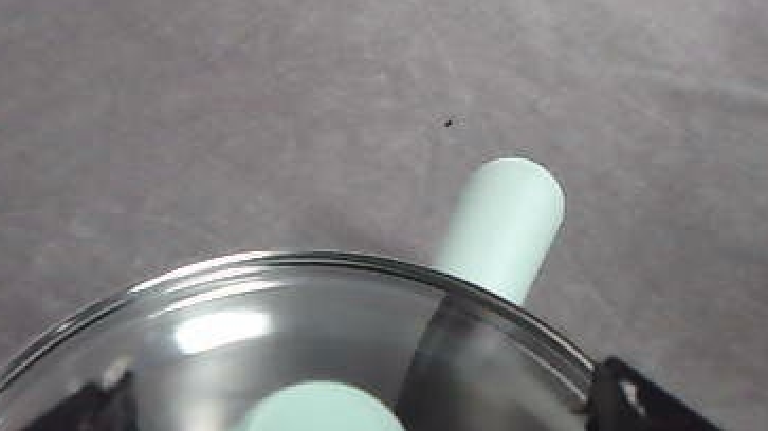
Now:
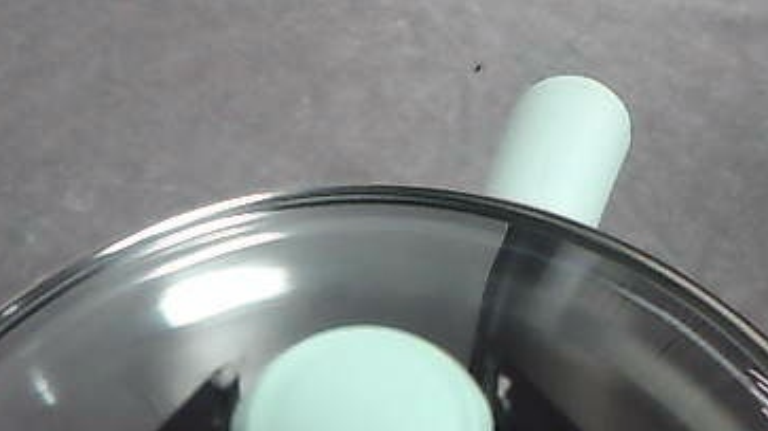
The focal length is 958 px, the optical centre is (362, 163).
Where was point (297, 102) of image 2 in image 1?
[283, 146]
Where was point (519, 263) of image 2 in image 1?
[451, 321]
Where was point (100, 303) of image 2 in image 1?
[121, 332]
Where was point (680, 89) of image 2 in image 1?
[627, 153]
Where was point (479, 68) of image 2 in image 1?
[449, 123]
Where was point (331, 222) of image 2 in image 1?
[305, 280]
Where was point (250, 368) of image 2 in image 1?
[235, 395]
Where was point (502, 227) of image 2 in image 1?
[439, 293]
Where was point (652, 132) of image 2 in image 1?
[598, 191]
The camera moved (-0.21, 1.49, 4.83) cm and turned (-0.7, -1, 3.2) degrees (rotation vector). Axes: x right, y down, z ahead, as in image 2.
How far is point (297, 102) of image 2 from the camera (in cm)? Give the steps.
In image 1: (283, 146)
Lens distortion: small
Corrected for the turn = (283, 146) rotated by (0.7, 1, -3.2) degrees = (299, 138)
Shift in y = 138 − 102 = 36 px
Pixels from centre = 138 − 163 = -25 px
Depth = (focal length × move down − pixels from centre × move ahead) ÷ shift = (958 × 1.49 − (-25) × 4.83) ÷ 36 = (1427.42 − (-120.75)) ÷ 36 = 1548.17 ÷ 36 = 43.0 cm
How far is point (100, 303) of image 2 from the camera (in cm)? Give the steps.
In image 1: (121, 332)
Lens distortion: small
Corrected for the turn = (121, 332) rotated by (0.7, 1, -3.2) degrees = (149, 332)
Shift in x = 149 − 100 = 49 px
Pixels from centre = 149 − 362 = -213 px
Depth = (focal length × move right − pixels from centre × move ahead) ÷ shift = (958 × (-0.21) − (-213) × 4.83) ÷ 49 = (-201.18 − (-1028.79)) ÷ 49 = 827.61 ÷ 49 = 16.9 cm
